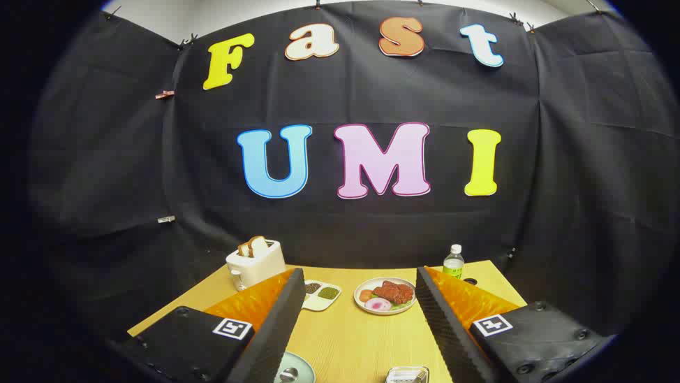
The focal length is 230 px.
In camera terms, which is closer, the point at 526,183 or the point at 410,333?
the point at 410,333

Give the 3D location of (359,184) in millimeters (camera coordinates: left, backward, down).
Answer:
(-79, -907, -30)

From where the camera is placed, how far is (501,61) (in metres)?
0.69

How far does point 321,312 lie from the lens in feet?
2.06

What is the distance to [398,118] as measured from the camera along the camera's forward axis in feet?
2.73

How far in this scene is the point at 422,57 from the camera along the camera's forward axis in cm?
76.2

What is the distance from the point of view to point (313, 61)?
835 millimetres

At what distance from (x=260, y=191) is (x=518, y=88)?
1.32 metres

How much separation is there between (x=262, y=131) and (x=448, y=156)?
0.79 m

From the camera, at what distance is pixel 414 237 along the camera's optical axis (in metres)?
0.92

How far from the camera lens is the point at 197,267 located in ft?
3.53

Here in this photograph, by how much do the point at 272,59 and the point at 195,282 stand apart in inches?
54.57

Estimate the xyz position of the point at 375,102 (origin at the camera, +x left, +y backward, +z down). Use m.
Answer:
(-0.134, -0.833, -0.403)

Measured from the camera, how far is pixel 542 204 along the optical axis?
74.0cm

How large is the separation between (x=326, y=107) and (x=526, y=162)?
94.1 centimetres

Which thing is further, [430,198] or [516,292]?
[430,198]
